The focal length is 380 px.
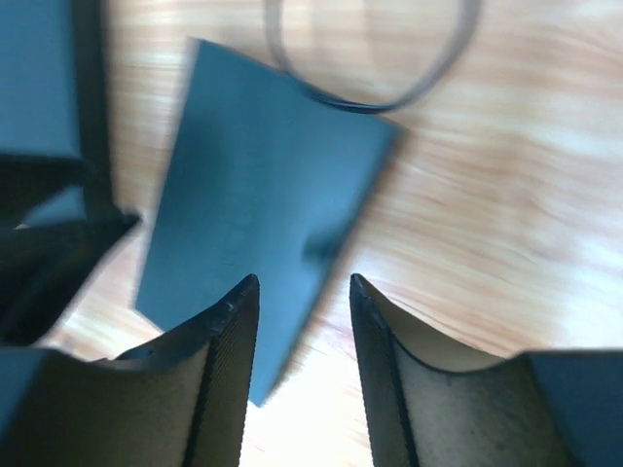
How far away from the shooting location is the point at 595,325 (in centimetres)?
14.5

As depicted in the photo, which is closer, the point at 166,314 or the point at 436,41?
the point at 436,41

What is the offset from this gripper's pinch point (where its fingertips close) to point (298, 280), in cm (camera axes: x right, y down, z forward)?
(-0.3, 0.2, 2.1)

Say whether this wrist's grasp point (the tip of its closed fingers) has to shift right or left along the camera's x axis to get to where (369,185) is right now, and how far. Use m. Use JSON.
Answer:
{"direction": "right", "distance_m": 0.025}

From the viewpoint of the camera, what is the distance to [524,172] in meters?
0.144

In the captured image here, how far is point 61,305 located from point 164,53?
141 millimetres

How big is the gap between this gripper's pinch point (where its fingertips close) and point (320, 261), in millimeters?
17

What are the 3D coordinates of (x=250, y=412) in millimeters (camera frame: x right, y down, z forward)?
(-36, 115, 238)

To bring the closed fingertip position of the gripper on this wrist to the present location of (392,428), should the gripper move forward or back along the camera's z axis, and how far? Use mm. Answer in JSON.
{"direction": "back", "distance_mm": 71}

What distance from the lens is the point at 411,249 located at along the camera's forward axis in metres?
0.170

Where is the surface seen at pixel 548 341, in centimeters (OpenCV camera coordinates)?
(10.0, 4.6, 15.4)

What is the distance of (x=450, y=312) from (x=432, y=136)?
0.078 meters

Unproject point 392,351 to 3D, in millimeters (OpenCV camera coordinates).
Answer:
(18, 25, 78)

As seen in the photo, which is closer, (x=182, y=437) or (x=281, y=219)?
(x=182, y=437)

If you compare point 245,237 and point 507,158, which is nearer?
point 507,158

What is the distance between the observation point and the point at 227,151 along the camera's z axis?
6.74 inches

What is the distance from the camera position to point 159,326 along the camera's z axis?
22.0cm

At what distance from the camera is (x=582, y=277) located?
14.4cm

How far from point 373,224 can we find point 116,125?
0.172 meters

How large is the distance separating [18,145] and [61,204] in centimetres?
5.2

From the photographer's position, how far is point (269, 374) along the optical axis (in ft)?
0.632

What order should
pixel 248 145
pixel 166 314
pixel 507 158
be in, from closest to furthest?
1. pixel 507 158
2. pixel 248 145
3. pixel 166 314

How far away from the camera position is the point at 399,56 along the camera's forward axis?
6.07 inches

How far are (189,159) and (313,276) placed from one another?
8.3 cm

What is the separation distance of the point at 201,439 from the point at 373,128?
11.4 centimetres

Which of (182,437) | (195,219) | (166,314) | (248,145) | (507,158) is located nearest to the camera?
(182,437)

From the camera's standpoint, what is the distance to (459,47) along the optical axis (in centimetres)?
14.4
